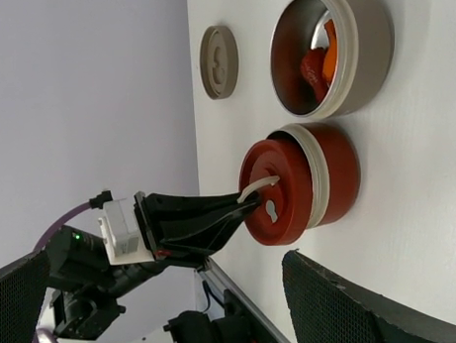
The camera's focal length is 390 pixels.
**Question:** Which way is the red lid at x=279, y=156 from the fingertips, left or right, and how far? Answer in cm. No need to be exact.
**Answer:** 11 centimeters to the right.

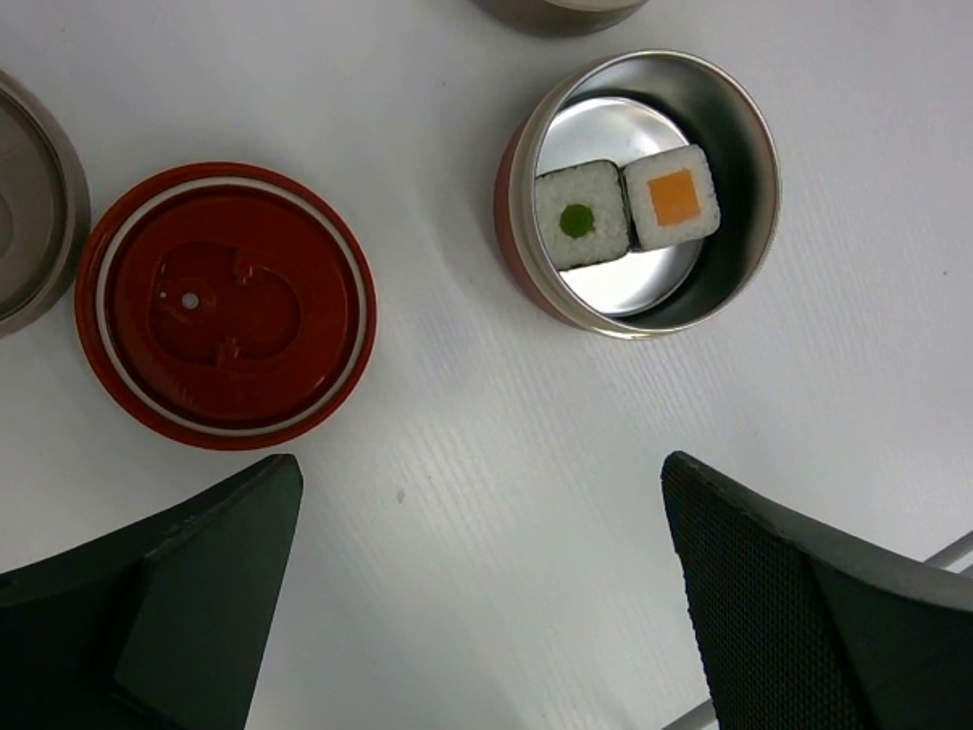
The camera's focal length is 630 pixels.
**Question:** Which way is the lid at x=228, y=299 from the fingertips, left or right, and how far? Answer in cm. No need to be exact.
**Answer:** 10 centimeters to the left.

